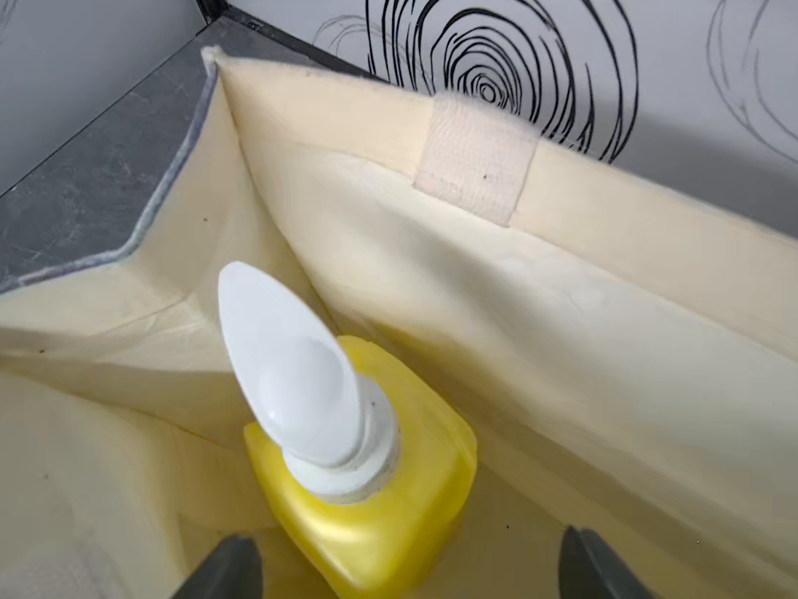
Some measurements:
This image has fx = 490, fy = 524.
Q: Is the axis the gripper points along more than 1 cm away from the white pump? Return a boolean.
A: True
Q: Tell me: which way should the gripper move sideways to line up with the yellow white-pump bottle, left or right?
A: Left.
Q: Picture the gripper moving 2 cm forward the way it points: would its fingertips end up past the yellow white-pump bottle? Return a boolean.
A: False
